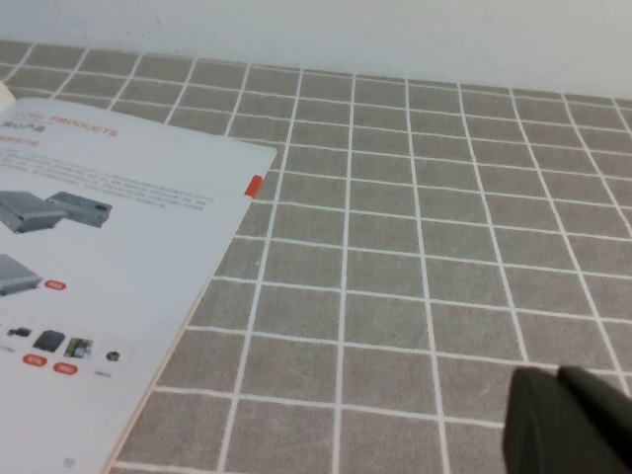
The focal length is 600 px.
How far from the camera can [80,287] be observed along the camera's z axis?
0.325m

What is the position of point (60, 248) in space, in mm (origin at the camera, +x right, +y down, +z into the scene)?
(-146, -1, 347)

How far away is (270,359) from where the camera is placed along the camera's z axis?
0.988ft

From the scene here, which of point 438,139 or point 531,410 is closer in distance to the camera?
point 531,410

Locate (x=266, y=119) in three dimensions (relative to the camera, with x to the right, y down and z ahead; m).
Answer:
(-0.039, -0.105, 0.483)

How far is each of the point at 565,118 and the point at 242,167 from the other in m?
0.294

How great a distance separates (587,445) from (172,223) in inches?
12.50

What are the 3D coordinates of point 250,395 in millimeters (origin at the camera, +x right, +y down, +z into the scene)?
(-31, 69, 285)

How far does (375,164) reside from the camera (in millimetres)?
449

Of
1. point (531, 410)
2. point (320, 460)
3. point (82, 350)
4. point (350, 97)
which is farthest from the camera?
point (350, 97)

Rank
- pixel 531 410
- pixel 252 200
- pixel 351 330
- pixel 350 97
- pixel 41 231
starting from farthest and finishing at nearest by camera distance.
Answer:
pixel 350 97
pixel 252 200
pixel 41 231
pixel 351 330
pixel 531 410

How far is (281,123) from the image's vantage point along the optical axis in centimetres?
48.2

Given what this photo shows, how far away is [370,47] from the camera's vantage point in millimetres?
545

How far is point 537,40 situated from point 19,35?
0.467 metres

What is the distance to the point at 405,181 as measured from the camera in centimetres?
43.5

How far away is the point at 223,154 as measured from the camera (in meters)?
0.438

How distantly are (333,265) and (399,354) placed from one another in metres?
0.073

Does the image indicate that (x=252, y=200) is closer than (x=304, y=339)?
No

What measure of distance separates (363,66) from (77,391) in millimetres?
397

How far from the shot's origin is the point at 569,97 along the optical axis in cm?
56.1

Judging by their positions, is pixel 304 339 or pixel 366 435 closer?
pixel 366 435

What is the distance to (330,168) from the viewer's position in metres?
0.439

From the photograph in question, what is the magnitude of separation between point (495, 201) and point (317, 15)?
0.236 metres
